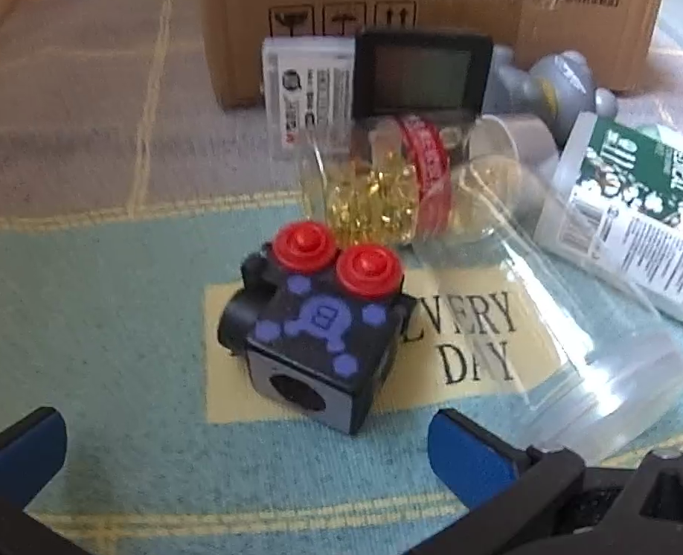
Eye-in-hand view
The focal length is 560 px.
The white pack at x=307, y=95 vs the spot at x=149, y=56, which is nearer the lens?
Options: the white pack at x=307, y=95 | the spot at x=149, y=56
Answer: the white pack at x=307, y=95
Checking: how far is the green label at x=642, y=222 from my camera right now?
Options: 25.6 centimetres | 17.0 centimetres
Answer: 17.0 centimetres
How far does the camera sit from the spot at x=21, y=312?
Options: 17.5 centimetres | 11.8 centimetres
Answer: 17.5 centimetres
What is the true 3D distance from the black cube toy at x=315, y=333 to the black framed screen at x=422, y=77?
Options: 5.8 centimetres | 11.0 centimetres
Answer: 11.0 centimetres
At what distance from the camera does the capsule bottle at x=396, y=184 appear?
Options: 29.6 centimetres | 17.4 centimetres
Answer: 17.4 centimetres
